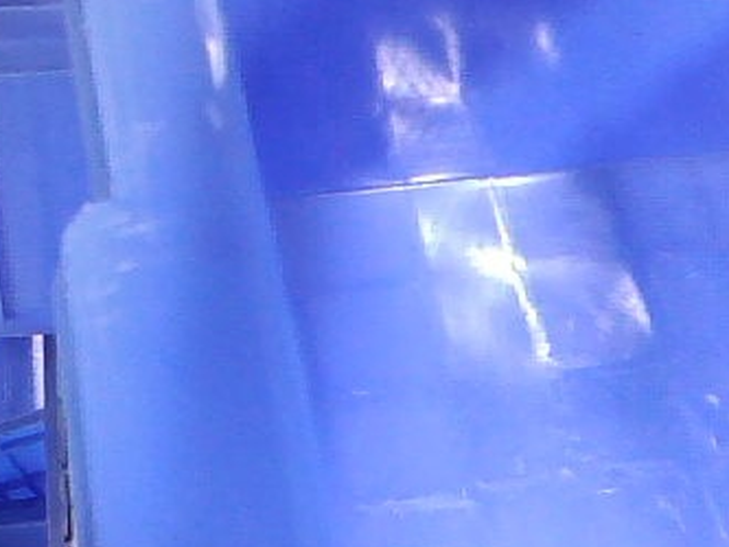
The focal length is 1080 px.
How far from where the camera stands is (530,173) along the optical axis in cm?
34.2

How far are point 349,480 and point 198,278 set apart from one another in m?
0.172

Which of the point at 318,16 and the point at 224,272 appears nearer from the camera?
the point at 224,272

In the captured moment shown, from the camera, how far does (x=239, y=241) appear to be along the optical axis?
120 mm

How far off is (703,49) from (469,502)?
13.7cm

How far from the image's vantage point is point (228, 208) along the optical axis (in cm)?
12.3

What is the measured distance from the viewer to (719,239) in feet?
1.114

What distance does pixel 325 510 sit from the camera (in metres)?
0.103

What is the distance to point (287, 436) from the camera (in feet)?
0.356

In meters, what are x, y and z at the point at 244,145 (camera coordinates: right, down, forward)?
(-0.015, -0.016, 0.131)

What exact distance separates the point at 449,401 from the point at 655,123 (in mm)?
106

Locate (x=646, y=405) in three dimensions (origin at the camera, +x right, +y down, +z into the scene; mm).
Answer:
(76, 37, 309)

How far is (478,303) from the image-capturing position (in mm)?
316

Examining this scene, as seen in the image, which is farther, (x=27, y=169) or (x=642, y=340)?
(x=27, y=169)

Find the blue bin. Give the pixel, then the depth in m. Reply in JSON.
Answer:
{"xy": [598, 456], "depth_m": 0.299}

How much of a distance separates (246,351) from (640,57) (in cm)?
22.3

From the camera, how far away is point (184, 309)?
116 mm

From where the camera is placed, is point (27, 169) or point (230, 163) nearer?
point (230, 163)
